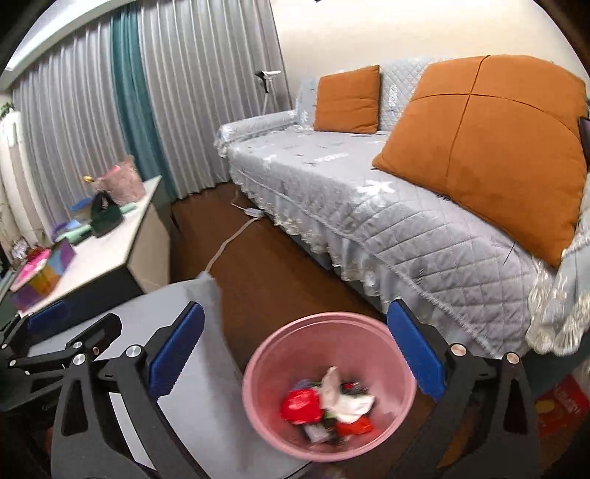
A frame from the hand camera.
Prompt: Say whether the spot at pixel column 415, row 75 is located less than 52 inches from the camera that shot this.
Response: yes

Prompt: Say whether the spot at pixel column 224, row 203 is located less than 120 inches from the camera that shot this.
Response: yes

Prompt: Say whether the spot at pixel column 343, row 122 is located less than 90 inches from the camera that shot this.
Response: yes

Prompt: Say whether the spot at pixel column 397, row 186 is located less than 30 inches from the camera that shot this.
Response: yes

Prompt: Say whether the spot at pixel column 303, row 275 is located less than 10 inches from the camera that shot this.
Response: no

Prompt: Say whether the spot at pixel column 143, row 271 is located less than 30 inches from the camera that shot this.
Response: yes

